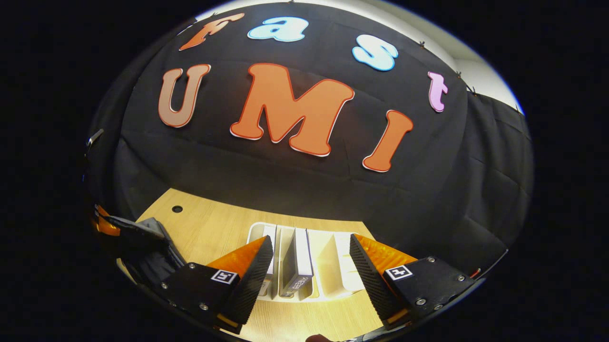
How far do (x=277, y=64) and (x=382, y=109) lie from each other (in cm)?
40.3

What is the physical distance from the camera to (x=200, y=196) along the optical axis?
2.076 ft

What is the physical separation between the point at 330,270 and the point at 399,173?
0.57 meters

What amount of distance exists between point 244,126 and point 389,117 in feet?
1.74

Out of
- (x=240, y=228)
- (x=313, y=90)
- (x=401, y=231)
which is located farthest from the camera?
(x=401, y=231)

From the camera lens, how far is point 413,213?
821 mm

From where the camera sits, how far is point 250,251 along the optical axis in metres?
0.11

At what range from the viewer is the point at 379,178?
2.074 ft

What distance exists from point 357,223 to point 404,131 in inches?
22.95

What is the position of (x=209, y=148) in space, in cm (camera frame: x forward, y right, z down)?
(50.2, -37.2, -11.5)

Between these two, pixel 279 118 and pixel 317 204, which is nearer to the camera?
pixel 279 118

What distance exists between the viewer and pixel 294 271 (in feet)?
0.74

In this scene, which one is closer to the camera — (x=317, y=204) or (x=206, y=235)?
(x=206, y=235)

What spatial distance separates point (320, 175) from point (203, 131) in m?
0.50

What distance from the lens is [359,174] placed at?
0.61 metres

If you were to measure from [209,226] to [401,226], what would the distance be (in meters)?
1.16

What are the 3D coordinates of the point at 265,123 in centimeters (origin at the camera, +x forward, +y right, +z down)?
(46.6, -13.0, -19.3)

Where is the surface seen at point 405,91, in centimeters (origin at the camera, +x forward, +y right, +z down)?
(42.1, 40.1, -37.9)

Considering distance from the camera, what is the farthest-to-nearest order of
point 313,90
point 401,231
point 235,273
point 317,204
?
point 401,231 > point 317,204 > point 313,90 > point 235,273

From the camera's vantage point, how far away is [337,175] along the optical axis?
605 mm

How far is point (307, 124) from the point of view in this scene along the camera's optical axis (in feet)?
1.57

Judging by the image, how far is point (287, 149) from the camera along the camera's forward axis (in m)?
0.53
